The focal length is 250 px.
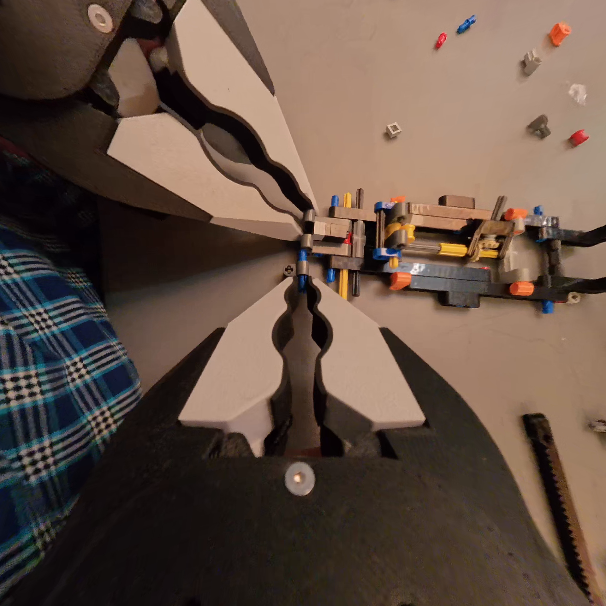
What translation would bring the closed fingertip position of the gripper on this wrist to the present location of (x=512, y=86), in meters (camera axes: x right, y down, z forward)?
(0.165, -0.156, 0.049)

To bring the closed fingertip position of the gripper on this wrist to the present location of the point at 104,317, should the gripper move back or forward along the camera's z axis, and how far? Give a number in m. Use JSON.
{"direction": "back", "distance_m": 0.032}

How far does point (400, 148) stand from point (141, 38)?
0.159 m

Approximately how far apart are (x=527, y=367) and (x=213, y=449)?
18.4 centimetres

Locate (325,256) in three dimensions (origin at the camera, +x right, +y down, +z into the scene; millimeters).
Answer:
(14, -30, 162)

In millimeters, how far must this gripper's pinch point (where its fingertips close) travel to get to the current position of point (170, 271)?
81

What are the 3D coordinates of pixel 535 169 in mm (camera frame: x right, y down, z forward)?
(170, -98, 186)

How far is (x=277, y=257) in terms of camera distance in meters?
0.161

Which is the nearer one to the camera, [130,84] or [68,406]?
[68,406]

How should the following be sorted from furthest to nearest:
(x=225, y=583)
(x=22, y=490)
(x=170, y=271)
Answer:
(x=170, y=271), (x=22, y=490), (x=225, y=583)

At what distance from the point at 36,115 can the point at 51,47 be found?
0.061ft

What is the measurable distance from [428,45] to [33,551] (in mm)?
350

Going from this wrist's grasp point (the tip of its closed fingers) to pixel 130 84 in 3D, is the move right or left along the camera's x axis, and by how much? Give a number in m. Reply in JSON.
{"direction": "left", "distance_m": 0.069}

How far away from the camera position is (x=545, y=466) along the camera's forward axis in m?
0.138

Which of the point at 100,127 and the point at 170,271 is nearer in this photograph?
the point at 100,127

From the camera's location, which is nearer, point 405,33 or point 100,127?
point 100,127

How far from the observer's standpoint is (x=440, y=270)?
154mm

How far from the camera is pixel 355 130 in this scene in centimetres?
18.5

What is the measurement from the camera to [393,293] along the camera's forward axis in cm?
16.0

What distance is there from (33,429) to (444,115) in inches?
11.03

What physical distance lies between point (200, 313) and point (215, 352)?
0.076m

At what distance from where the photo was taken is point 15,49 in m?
0.068

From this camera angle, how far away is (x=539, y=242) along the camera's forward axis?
0.172 meters

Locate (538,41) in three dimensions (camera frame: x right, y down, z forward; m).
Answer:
(0.198, -0.219, 0.213)

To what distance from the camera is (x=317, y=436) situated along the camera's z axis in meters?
0.140

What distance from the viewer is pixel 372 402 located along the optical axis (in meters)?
0.068

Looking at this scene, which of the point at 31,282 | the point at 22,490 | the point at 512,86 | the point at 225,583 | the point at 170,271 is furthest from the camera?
the point at 512,86
